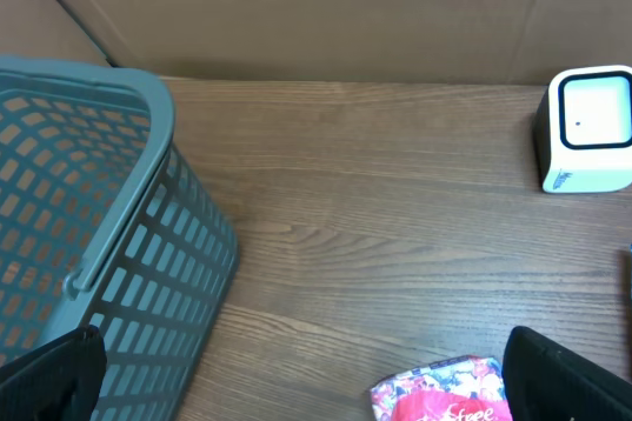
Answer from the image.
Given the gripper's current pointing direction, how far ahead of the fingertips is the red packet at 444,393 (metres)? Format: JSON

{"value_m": 0.177}

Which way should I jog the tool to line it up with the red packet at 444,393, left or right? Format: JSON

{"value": "right"}

